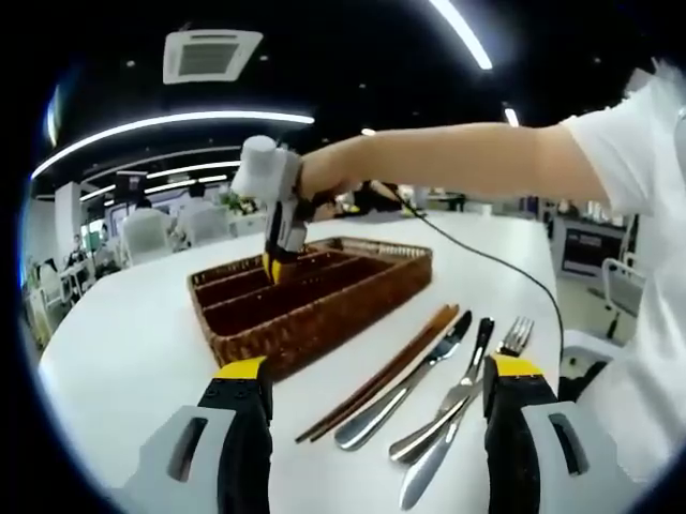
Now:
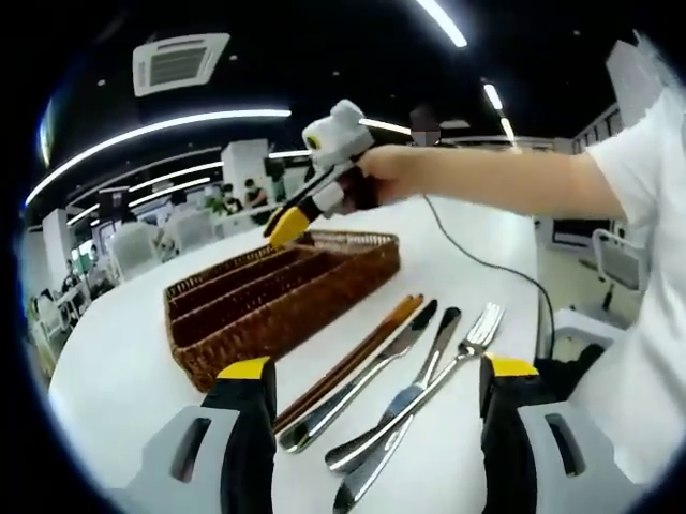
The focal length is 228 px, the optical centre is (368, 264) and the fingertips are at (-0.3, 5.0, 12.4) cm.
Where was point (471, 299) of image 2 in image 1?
[501, 312]
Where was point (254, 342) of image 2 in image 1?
[302, 336]
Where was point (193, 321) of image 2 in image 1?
[228, 311]
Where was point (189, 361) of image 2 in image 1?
[230, 350]
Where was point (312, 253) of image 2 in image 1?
[349, 257]
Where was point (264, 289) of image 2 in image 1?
[303, 287]
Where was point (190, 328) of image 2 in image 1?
[222, 317]
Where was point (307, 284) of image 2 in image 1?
[356, 284]
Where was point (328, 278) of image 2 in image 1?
[375, 281]
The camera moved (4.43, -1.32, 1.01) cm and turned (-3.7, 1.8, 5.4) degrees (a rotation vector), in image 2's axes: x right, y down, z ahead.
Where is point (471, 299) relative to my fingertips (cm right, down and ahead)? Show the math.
Match in image 1: (501, 312)
Lens distortion: too large to triangulate
Depth by eye ≈ 25.0 cm
Right of the camera ≈ 12.3 cm
Down from the camera ≈ 4.1 cm
Offset = (right, down, depth) - fingertips = (12.3, 4.1, 25.0) - (-0.3, 5.0, 12.4) = (12.6, -0.9, 12.6) cm
Between the fingers? no
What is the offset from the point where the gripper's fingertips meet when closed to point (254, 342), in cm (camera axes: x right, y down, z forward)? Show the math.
Match in image 1: (302, 336)
Lens distortion: too large to triangulate
Depth by eye ≈ 17.9 cm
Right of the camera ≈ -10.3 cm
Down from the camera ≈ 7.0 cm
Offset = (right, down, depth) - fingertips = (-10.3, 7.0, 17.9) - (-0.3, 5.0, 12.4) = (-10.0, 2.0, 5.5) cm
Between the fingers? no
